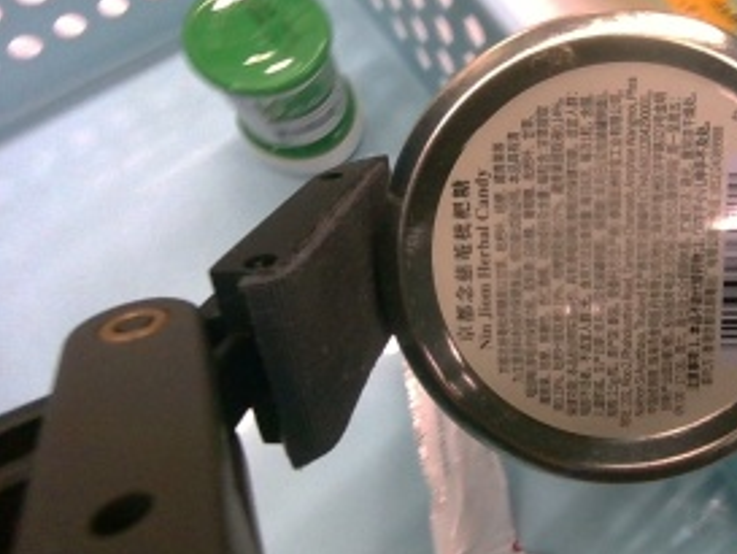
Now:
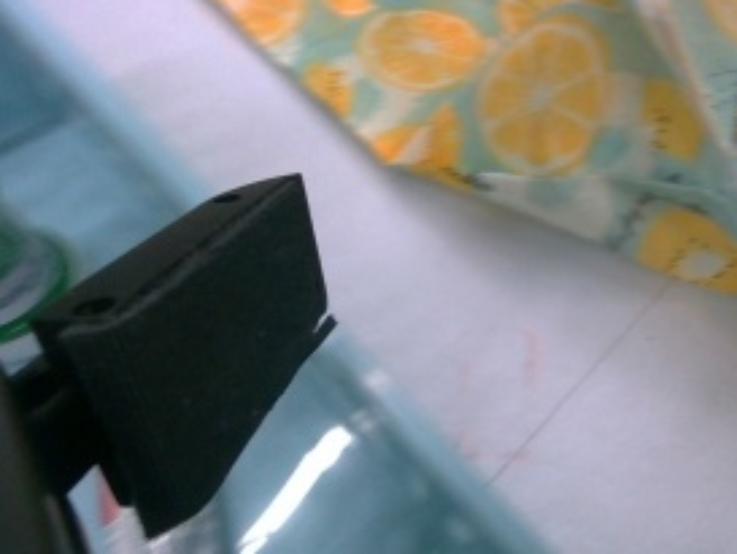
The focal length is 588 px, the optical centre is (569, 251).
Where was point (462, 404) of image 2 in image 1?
hidden
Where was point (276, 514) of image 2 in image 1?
hidden
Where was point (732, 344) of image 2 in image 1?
out of view
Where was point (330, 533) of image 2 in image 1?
hidden
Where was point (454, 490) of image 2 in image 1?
hidden
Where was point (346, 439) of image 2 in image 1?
hidden
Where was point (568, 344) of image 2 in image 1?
out of view
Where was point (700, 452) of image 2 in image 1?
out of view
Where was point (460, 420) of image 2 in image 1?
hidden
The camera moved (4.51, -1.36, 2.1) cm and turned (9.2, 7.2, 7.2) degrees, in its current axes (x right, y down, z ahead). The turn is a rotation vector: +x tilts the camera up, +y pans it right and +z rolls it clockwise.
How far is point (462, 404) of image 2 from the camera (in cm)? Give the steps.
Same point in image 1: hidden, so can't triangulate
Depth by eye ≈ 19.5 cm
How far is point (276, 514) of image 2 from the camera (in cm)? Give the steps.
Same point in image 1: hidden, so can't triangulate
Depth by eye ≈ 17.0 cm
